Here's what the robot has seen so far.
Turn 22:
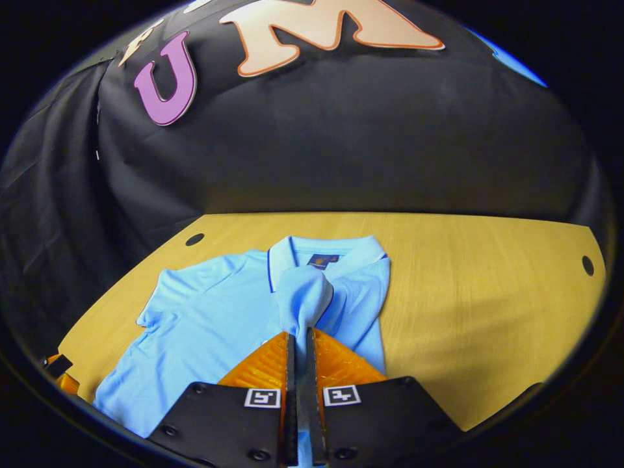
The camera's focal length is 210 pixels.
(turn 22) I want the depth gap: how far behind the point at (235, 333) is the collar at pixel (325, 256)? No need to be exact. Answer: 0.10 m
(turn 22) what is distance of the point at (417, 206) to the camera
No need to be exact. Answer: 0.34 m
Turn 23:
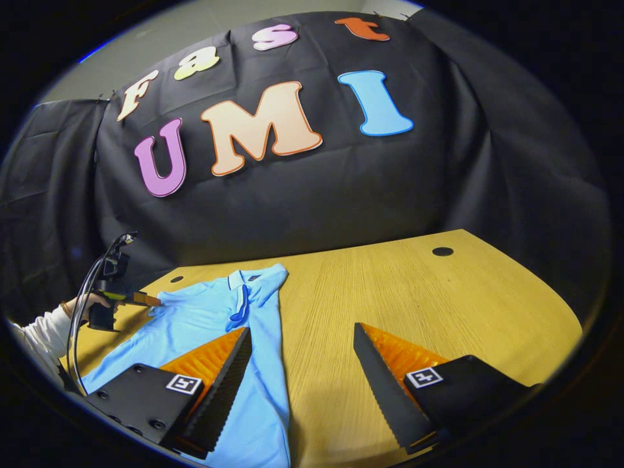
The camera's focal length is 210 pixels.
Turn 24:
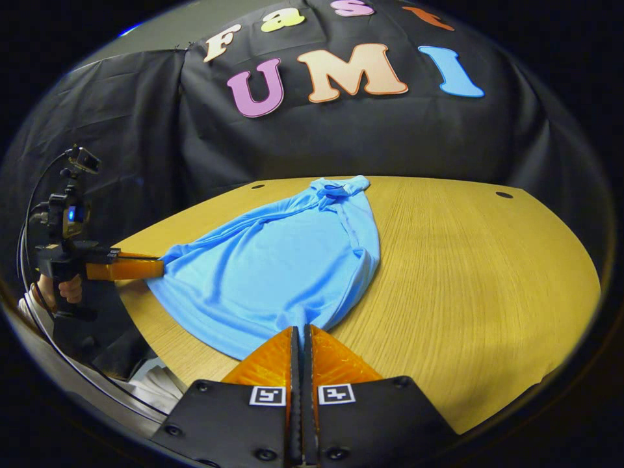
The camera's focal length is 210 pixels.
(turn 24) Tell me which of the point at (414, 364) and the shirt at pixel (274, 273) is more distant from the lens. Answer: the shirt at pixel (274, 273)
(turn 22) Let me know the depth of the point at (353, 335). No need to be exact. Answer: 0.17 m
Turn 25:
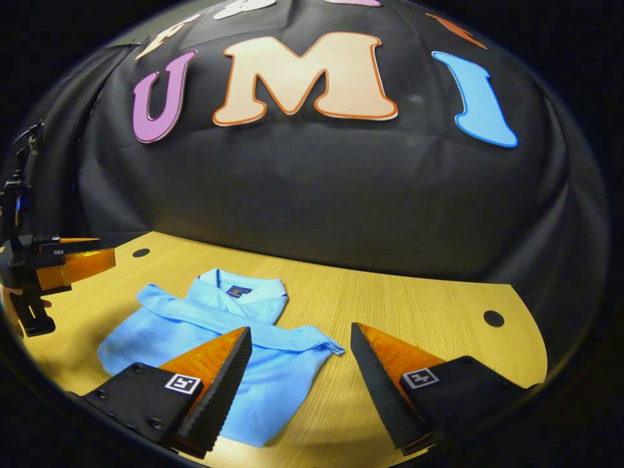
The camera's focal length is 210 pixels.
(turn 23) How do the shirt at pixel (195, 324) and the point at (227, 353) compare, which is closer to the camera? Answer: the point at (227, 353)
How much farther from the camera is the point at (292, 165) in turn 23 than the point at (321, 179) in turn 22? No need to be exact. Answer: 0.19 m
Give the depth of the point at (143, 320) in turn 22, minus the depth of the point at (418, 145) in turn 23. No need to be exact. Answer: -0.28 m
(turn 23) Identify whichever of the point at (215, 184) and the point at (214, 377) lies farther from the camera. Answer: the point at (215, 184)
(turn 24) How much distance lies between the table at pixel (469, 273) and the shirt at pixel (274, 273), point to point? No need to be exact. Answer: 0.24 m
